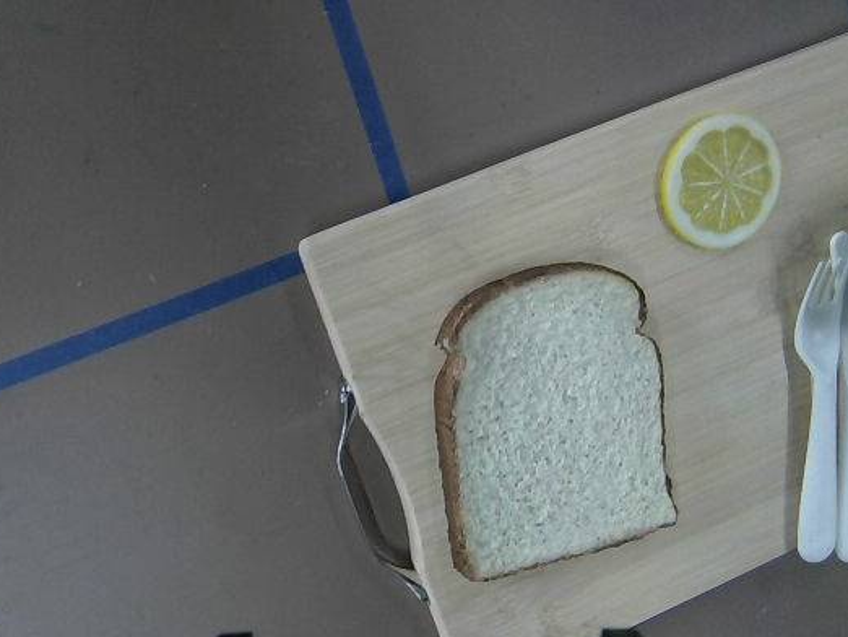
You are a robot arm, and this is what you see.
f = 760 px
Q1. What's the minimum gripper opening that fits around the bread, in cm?
A1. Around 10.5cm

